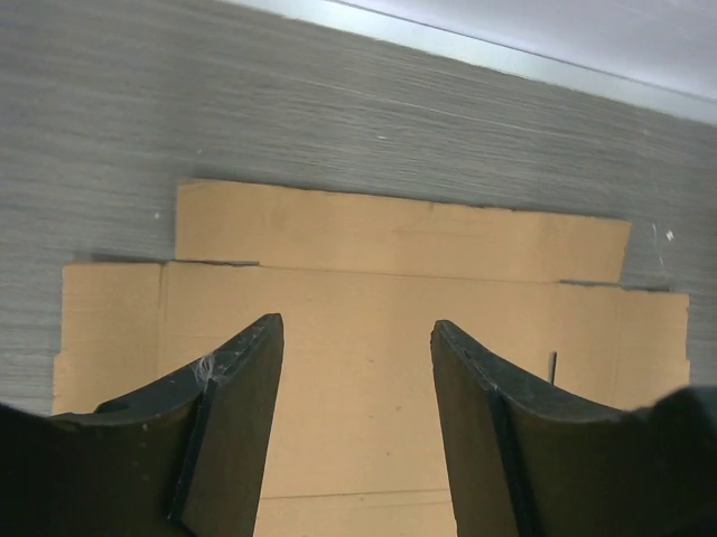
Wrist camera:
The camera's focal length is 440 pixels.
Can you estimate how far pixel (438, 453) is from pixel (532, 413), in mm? Close to 324 mm.
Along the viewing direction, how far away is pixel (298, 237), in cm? Maybe 32.8 cm.
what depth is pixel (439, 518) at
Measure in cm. Approximately 36.9 cm.
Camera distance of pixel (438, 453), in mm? Depth: 361 mm.
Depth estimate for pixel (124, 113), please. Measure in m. Approximately 0.297 m.
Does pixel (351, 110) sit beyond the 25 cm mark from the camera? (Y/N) Y
